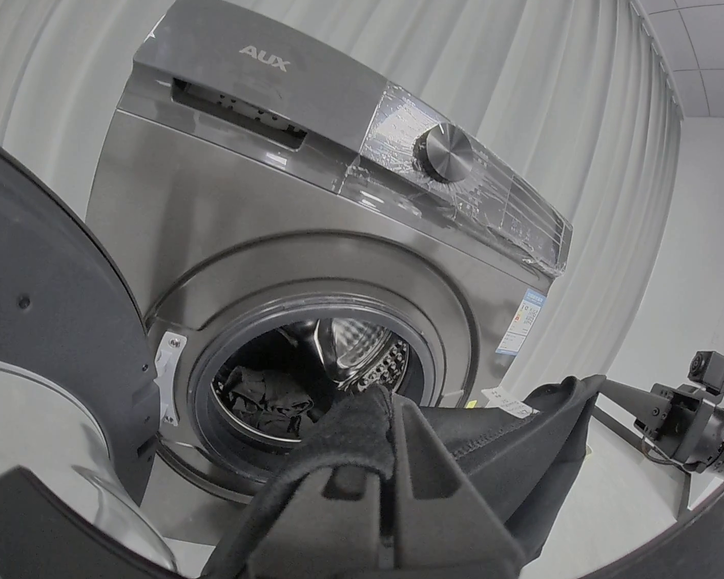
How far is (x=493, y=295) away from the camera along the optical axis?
0.335 metres

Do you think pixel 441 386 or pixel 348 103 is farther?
pixel 441 386

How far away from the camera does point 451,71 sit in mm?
610

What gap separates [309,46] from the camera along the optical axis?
0.561 ft

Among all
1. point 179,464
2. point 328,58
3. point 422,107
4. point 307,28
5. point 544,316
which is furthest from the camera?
point 544,316

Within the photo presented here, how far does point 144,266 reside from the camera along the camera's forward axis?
0.203m

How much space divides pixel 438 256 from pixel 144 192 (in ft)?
0.961

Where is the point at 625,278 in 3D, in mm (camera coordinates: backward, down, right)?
(-1250, -14, 1700)

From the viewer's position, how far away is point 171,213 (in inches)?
7.66

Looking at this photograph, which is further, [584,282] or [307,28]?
[584,282]

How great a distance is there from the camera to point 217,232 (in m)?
0.213

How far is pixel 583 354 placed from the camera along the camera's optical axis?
53.44 inches

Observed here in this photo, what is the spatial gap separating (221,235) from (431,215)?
20.2cm

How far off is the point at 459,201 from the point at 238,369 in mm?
524

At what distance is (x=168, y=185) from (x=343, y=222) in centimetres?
15.7

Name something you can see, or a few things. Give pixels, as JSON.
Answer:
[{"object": "shirt", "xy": [503, 460]}]

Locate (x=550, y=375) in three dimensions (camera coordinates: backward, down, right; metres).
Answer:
(-1.285, 0.523, 1.060)

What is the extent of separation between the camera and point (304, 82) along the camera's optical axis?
0.178 meters
